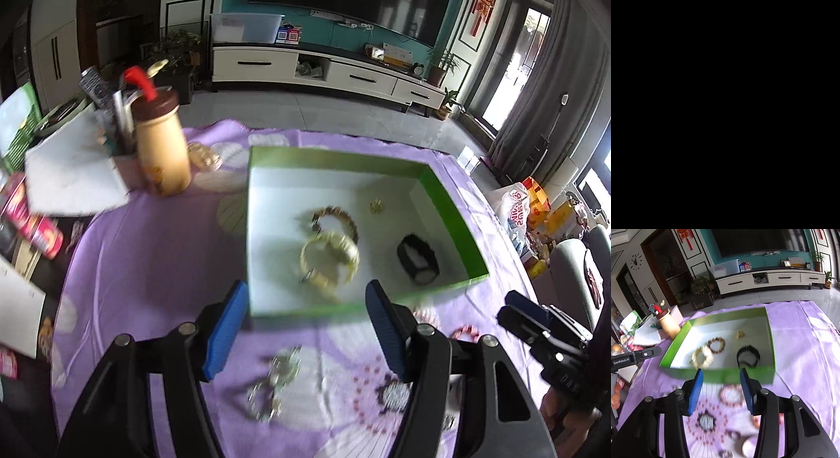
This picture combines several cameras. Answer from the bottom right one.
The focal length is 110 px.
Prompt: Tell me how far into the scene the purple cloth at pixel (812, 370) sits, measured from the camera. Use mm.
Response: approximately 187 millimetres

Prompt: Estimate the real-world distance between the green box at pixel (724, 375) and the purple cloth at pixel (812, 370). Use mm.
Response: approximately 205 millimetres

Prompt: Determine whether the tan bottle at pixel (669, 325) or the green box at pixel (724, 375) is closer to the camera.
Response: the green box

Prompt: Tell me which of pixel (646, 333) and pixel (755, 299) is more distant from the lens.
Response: pixel (755, 299)

